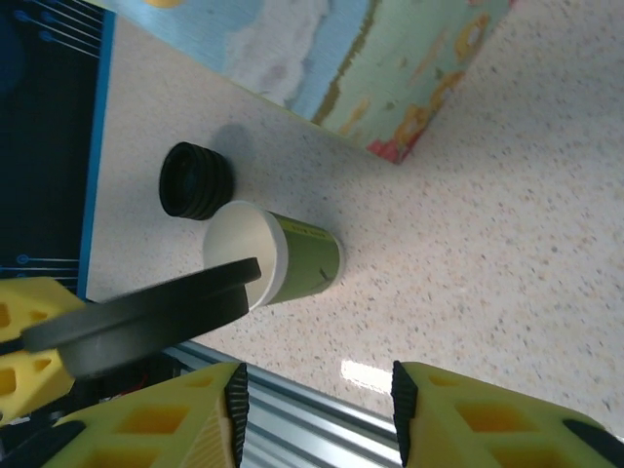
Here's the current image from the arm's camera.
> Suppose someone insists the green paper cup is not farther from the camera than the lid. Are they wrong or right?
wrong
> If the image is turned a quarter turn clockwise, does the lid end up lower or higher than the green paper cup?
higher
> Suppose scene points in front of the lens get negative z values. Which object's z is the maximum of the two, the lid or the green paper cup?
the lid
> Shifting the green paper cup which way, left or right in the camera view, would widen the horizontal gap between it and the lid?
right
